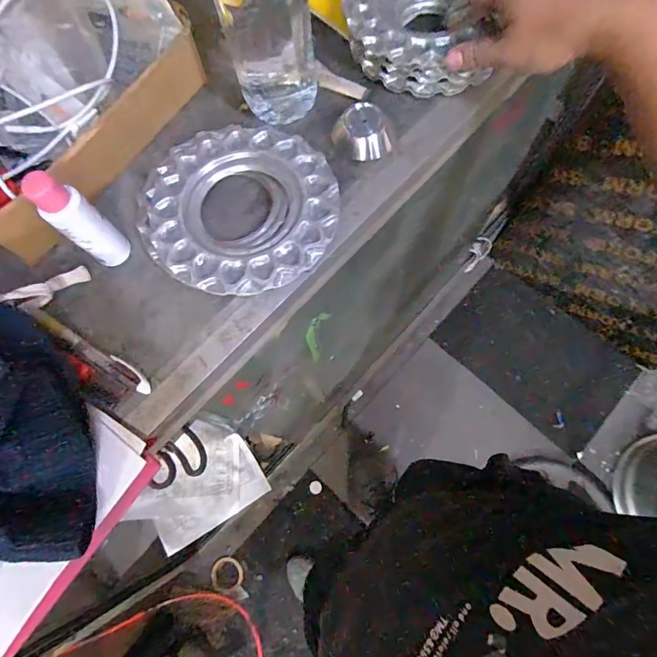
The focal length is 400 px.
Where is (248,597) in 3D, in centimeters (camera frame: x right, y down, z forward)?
(-24.3, 82.3, 122.0)

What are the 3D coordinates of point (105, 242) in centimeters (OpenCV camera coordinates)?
(-19.1, -7.3, 34.1)

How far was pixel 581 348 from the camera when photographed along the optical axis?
135.7 centimetres

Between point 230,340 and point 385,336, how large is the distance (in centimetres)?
104.6

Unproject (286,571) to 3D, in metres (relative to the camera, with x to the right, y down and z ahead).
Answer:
(-0.132, 0.757, 1.239)

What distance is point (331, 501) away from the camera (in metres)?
1.28

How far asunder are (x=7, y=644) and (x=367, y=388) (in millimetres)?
1115

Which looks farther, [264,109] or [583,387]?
[583,387]

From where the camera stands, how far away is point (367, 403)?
1.33 meters

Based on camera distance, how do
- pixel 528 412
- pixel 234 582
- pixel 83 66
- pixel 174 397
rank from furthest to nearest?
pixel 528 412, pixel 234 582, pixel 83 66, pixel 174 397

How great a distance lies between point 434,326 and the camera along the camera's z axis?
135.8 cm

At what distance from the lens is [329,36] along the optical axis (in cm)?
44.2

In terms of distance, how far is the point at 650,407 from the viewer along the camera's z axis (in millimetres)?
1289

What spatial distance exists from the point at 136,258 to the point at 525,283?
4.264ft

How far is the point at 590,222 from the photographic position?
1102 millimetres

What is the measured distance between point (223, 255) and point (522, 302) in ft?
4.18

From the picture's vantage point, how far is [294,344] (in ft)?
4.24

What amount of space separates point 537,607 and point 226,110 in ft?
1.62

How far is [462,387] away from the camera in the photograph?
133.2 centimetres

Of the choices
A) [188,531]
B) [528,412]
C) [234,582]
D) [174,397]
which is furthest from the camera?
[528,412]

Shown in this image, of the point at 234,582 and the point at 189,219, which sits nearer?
the point at 189,219

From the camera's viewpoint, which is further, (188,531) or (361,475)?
(361,475)

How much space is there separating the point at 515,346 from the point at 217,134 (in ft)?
4.24
